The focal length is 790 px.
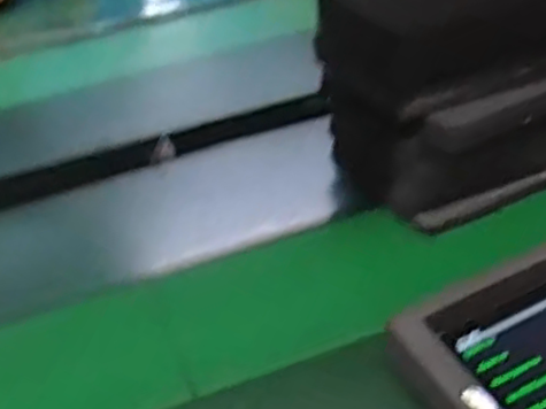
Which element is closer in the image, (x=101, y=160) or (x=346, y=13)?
(x=346, y=13)

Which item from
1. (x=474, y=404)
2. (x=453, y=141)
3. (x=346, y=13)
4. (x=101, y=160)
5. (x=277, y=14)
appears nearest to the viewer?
(x=474, y=404)

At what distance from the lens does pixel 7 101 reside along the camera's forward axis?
90.8cm

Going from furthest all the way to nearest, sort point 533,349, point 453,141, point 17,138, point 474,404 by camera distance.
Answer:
1. point 17,138
2. point 453,141
3. point 533,349
4. point 474,404

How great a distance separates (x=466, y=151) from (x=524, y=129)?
4.9cm

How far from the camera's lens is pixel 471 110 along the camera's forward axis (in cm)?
57.9

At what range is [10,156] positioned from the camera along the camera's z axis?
0.91 metres

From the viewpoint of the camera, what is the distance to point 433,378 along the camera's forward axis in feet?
1.44

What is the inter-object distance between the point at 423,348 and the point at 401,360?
0.048 ft

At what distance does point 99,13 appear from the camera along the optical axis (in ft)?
3.75

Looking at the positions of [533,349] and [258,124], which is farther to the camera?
[258,124]

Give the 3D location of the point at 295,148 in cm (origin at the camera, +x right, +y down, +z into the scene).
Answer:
(2.2, -5.2, 75.3)

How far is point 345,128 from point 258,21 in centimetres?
39.6

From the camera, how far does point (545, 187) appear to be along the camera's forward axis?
634 mm

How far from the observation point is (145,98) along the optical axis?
3.067 feet

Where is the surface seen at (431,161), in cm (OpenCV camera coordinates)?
(12.0, -3.2, 59.7)

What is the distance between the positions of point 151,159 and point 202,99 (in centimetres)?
21.1

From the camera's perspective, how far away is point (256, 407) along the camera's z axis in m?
0.46

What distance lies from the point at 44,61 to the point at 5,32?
13.0cm

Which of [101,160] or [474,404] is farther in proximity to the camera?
[101,160]

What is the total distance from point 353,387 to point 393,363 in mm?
27

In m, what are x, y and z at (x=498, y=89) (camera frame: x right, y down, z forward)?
(0.164, -0.084, 0.578)

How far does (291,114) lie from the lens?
0.75 meters
